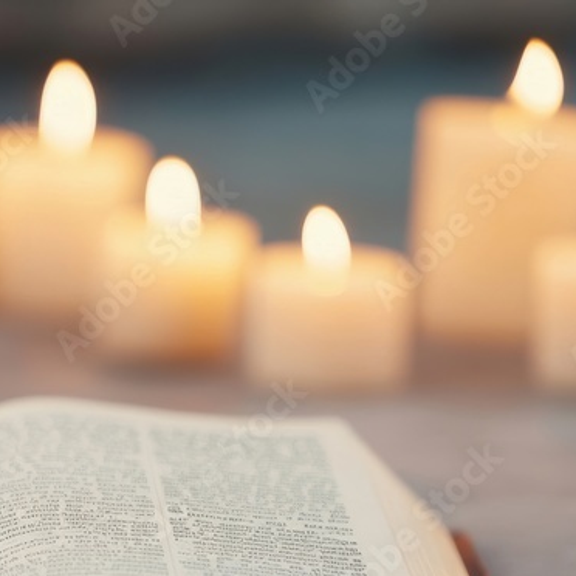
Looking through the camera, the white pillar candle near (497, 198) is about 111.7 cm away.
